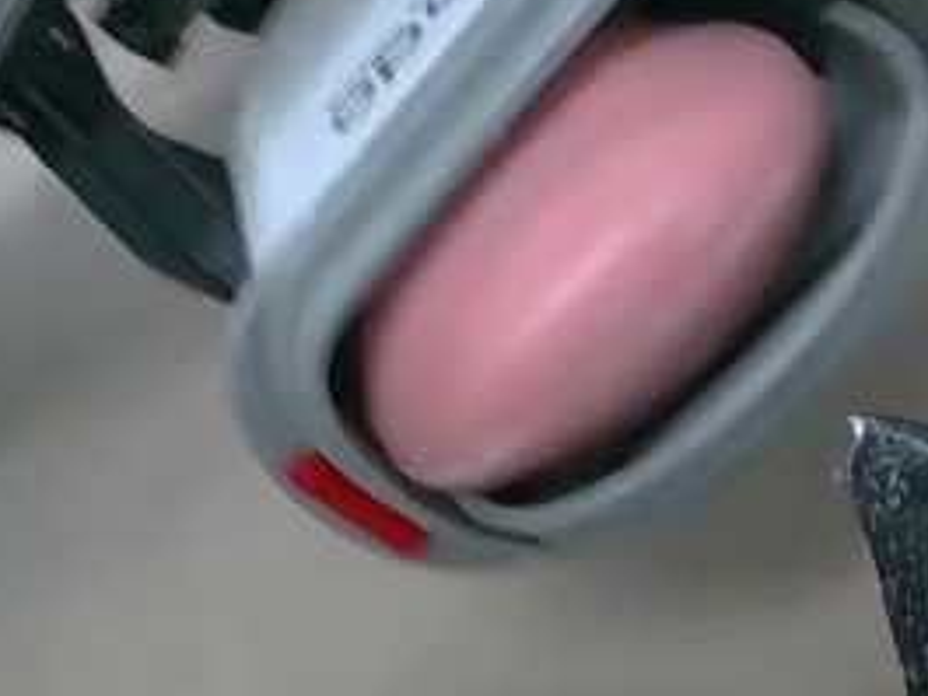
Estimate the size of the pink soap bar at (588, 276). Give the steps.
Real size ≈ 4.9 cm
Edge pixels: (422, 479), (779, 44)
Size in pixels = sqrt((779 - 422)^2 + (479 - 44)^2) = 563 px
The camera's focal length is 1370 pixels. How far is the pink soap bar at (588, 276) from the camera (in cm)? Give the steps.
Depth = focal length * real size / size in pixels = 1370 * 4.9 / 563 = 11.9 cm
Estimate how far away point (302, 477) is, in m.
0.13
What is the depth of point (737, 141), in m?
0.11
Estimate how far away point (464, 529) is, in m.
0.13
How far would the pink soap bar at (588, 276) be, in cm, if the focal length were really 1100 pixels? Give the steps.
Depth = focal length * real size / size in pixels = 1100 * 4.9 / 563 = 9.6 cm
